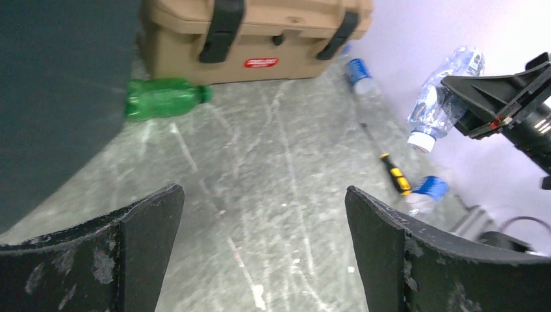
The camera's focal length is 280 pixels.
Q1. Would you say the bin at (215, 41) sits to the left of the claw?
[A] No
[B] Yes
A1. B

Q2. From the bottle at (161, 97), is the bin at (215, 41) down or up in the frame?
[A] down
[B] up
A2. B

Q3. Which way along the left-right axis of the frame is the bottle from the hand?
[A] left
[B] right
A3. A

